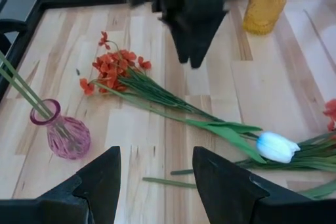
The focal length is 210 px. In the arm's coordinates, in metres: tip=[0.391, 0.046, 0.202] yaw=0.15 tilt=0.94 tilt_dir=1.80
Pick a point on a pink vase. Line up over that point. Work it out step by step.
Pink vase: at (66, 134)
Spot straight below the gripper: (162, 221)
Offset right in the picture ~ -0.122 m
Offset up in the picture ~ 0.099 m
Picture right, in the arm's axes = (cos(yaw), sin(yaw)) = (cos(0.15), sin(0.15)) = (0.989, 0.149)
Picture up, in the arm's axes = (-sin(yaw), cos(yaw)) = (-0.149, 0.989)
Move = offset right * picture right + offset up * picture up = -0.122 * (0.989, 0.149) + 0.099 * (-0.149, 0.989) = (-0.135, 0.080) m
New position = tip + move = (0.391, 0.046) + (-0.135, 0.080) = (0.256, 0.126) m
Distance to move = sqrt((-0.135)**2 + 0.080**2) = 0.157 m
Lined up already (within 0.02 m)? 0.157 >= 0.02, so no
